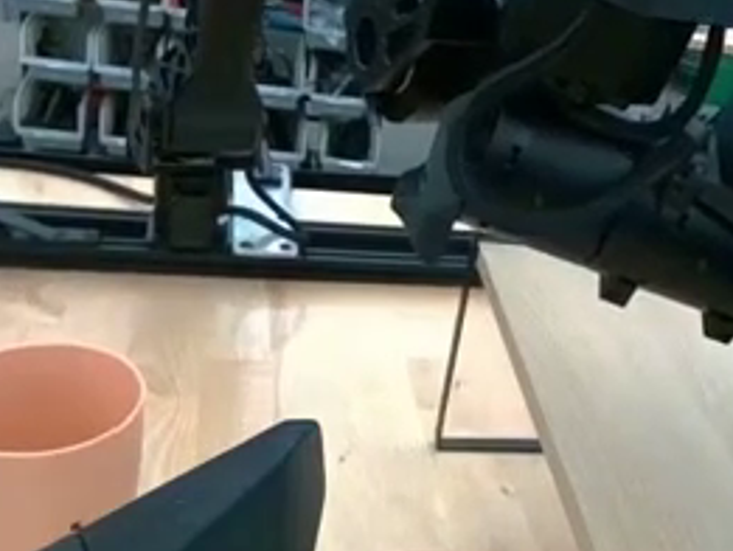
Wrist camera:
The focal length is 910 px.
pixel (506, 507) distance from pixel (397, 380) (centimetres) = 14
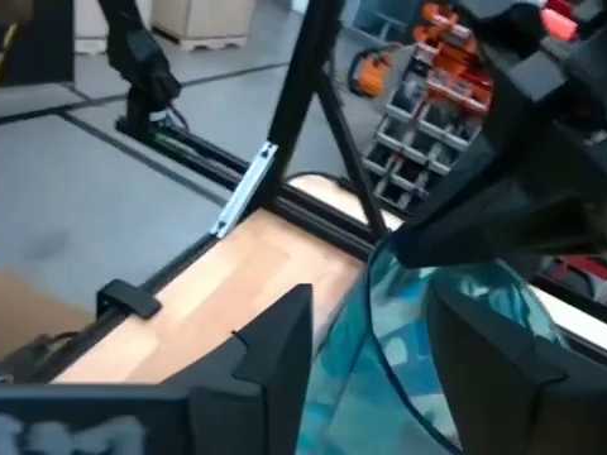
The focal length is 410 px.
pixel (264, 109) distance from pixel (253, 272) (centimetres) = 295
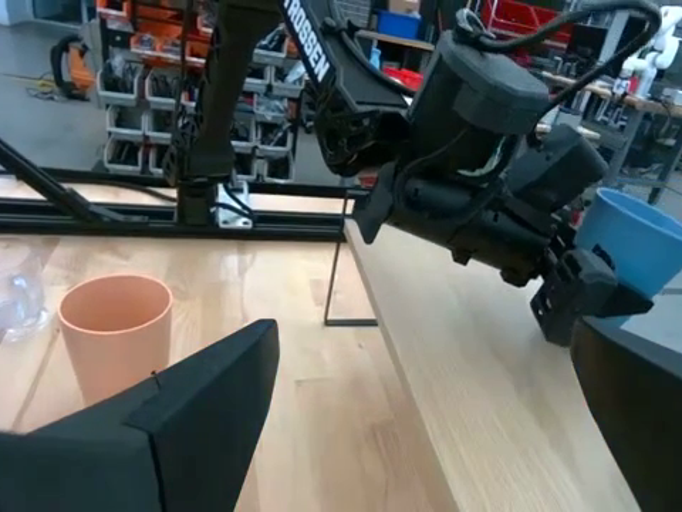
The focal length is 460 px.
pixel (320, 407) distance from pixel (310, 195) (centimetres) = 54
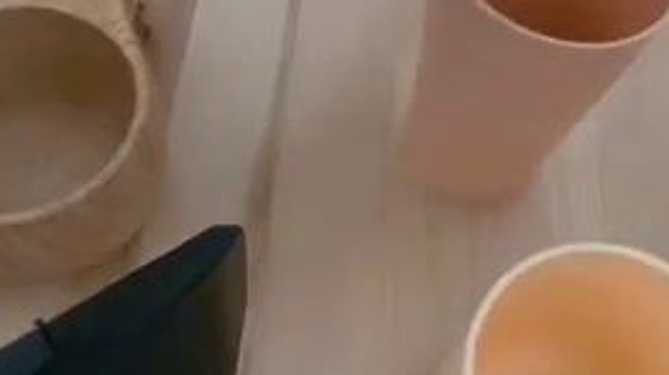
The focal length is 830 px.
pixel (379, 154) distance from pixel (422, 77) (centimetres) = 6
